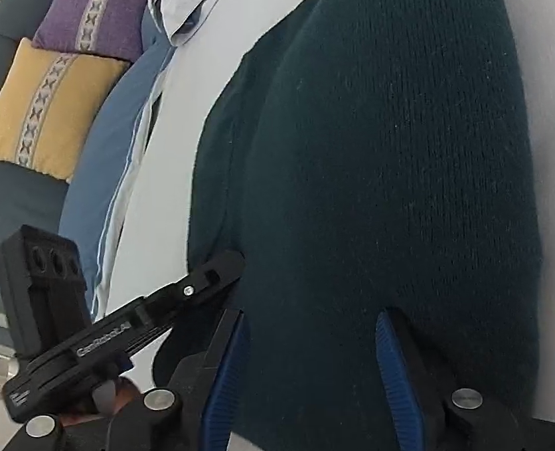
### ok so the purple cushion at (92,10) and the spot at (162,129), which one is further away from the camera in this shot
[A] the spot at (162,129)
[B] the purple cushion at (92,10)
B

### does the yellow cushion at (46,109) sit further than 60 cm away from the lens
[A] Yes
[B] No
A

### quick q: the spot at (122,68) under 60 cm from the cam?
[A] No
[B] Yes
A

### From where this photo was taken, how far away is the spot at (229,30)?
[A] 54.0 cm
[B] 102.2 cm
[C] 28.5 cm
A

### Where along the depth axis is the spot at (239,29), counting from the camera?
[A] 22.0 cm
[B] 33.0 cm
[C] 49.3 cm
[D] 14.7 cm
C

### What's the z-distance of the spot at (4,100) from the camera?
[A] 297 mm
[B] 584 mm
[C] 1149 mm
C

